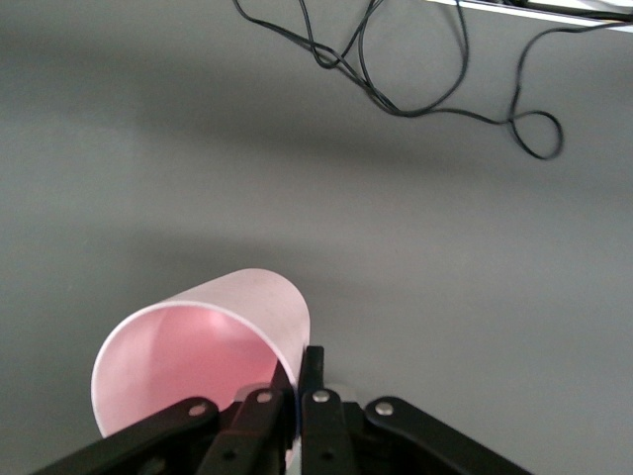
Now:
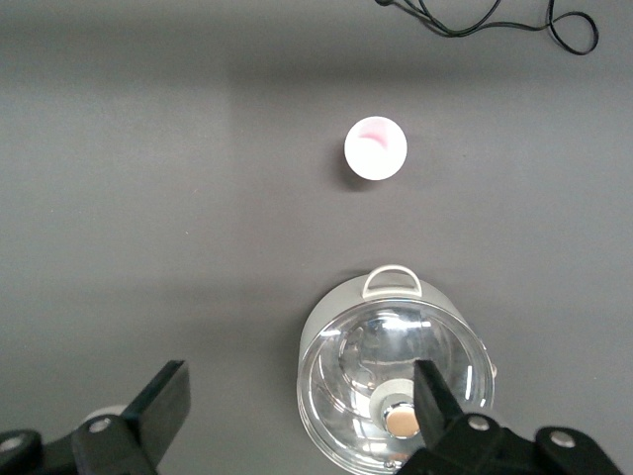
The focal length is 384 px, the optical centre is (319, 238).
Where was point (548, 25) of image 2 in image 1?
[509, 120]
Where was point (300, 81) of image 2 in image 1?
[219, 139]
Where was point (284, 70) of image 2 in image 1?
[202, 124]
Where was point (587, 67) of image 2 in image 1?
[547, 174]
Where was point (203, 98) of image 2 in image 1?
[105, 140]
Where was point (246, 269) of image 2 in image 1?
hidden
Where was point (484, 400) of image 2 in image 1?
out of view
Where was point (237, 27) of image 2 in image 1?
[155, 66]
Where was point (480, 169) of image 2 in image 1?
[412, 269]
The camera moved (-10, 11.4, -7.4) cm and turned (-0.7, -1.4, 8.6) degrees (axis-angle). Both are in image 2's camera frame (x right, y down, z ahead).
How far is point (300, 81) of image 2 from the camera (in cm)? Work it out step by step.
Match in image 1: (219, 139)
Lens distortion: small
Corrected for the turn = (219, 139) rotated by (0.7, 1.4, -8.6) degrees = (215, 150)
Parallax in x = 215 − 300 = -85 px
Pixels from centre = 215 − 319 = -104 px
Depth = (focal length × move right − pixels from centre × move ahead) / parallax = (384 × (-10) − (-104) × (-7.4)) / (-85) = (-3840 − 769.6) / (-85) = -4609.6 / (-85) = 54.2 cm
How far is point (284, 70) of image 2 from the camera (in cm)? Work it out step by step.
Match in image 1: (202, 124)
Lens distortion: small
Corrected for the turn = (202, 124) rotated by (0.7, 1.4, -8.6) degrees = (196, 138)
Parallax in x = 196 − 284 = -88 px
Pixels from centre = 196 − 319 = -123 px
Depth = (focal length × move right − pixels from centre × move ahead) / parallax = (384 × (-10) − (-123) × (-7.4)) / (-88) = (-3840 − 910.2) / (-88) = -4750.2 / (-88) = 54.0 cm
